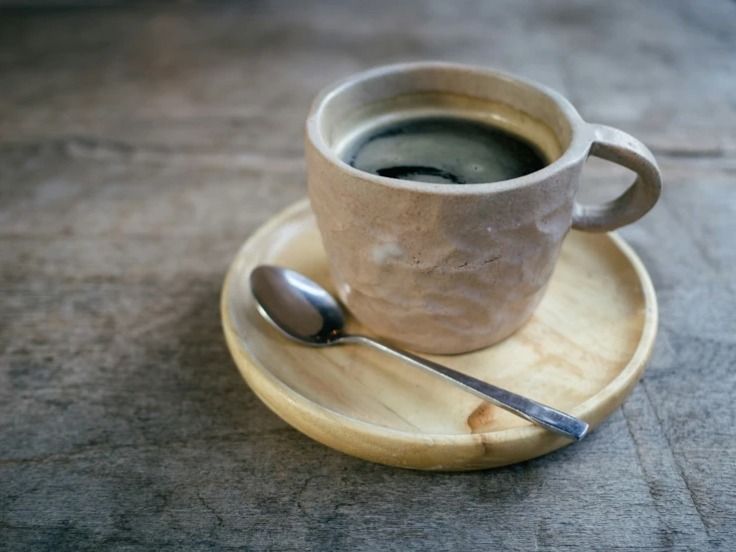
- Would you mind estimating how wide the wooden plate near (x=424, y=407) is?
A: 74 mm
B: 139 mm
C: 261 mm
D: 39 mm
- B
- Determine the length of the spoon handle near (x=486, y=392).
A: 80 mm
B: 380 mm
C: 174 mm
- A
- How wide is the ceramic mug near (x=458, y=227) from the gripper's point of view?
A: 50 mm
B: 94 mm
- B
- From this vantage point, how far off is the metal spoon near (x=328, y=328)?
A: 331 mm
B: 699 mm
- A
